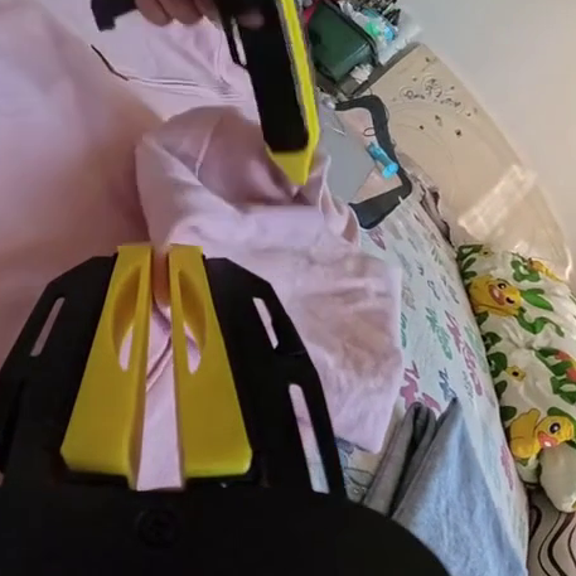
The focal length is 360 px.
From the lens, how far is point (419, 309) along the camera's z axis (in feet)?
2.183

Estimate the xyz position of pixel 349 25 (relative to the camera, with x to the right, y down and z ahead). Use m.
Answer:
(0.448, -1.386, 1.691)

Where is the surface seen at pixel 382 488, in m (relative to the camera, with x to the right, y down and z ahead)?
(0.093, 0.171, 0.296)

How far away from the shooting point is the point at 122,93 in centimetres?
25.3

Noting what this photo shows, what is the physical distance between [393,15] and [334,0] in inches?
15.98

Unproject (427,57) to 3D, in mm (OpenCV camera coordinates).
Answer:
(950, -1311, 1892)

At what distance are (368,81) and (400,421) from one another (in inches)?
83.37

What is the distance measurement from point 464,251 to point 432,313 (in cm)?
98.3

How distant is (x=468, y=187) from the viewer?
6.591ft

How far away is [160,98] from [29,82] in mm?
145

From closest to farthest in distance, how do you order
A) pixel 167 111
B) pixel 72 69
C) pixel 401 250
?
1. pixel 72 69
2. pixel 167 111
3. pixel 401 250

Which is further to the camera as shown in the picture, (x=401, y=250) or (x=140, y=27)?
(x=401, y=250)

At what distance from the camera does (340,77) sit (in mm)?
1895

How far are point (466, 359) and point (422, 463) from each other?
1.825 feet

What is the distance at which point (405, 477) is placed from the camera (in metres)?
0.319

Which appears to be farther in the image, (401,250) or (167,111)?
(401,250)

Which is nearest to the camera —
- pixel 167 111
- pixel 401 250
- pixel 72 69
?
pixel 72 69

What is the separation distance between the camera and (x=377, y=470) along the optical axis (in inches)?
12.57

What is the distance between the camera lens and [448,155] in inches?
78.41

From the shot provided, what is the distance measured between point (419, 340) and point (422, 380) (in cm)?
8.6

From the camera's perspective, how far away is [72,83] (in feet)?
0.691

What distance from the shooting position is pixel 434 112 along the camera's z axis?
77.01 inches

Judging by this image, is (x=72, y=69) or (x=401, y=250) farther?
(x=401, y=250)
